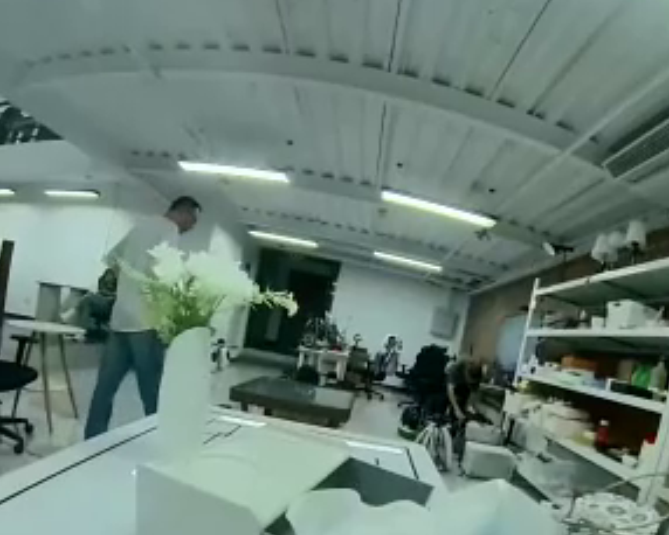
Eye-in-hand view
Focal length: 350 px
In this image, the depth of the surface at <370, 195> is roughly 14 ft.
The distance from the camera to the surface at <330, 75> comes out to 8 ft.
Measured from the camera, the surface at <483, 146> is 9 ft away.
